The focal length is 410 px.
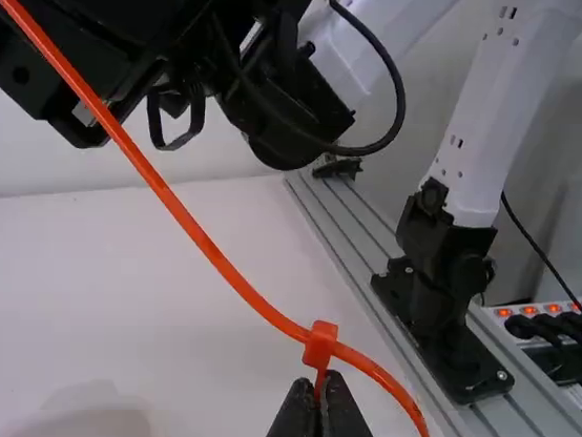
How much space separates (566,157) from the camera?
4.299 feet

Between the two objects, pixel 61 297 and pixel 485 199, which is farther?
pixel 61 297

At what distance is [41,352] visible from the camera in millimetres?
459

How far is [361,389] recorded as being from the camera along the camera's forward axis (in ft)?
1.39

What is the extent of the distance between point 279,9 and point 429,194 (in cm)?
22.4

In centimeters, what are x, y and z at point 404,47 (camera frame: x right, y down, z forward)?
(7.7, -11.5, 27.5)

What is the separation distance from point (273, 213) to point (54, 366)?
0.40 metres

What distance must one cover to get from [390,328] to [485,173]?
0.22 metres

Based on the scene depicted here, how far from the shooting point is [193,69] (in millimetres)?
215

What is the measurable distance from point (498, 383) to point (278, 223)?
42.3cm

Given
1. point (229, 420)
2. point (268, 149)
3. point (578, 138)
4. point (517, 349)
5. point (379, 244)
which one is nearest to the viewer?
point (268, 149)

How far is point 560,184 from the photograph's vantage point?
136.6cm

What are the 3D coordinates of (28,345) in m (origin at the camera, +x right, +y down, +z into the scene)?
(-0.292, 0.142, 0.468)

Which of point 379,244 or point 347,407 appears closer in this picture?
point 347,407

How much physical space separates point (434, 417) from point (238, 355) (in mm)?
216

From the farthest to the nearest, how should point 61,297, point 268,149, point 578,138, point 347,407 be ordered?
1. point 578,138
2. point 61,297
3. point 268,149
4. point 347,407

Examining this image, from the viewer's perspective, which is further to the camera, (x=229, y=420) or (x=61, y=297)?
(x=61, y=297)

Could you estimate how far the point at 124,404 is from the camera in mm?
384

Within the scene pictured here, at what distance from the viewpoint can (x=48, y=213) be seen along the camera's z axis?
715 mm

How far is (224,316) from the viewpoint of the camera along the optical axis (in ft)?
1.68

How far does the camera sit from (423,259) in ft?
1.29

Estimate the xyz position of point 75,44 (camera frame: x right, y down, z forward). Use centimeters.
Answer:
(-7.2, -5.8, 14.1)

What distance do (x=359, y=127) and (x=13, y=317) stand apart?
2.298 ft
